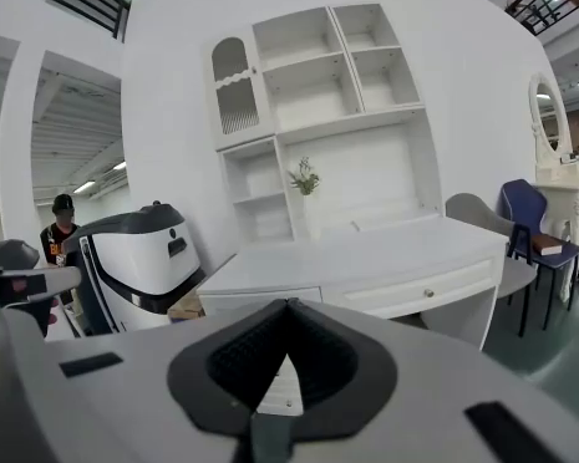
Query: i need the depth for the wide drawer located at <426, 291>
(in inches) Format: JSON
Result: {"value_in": 18.5}
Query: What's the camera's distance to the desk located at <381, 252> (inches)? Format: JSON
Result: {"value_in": 23.4}
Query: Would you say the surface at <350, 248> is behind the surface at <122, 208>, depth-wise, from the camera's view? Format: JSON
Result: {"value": false}
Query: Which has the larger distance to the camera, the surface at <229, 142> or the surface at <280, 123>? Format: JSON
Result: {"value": "surface at <280, 123>"}
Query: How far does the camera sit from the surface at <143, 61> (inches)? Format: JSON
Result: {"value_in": 37.2}
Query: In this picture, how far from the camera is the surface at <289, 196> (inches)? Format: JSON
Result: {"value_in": 32.8}
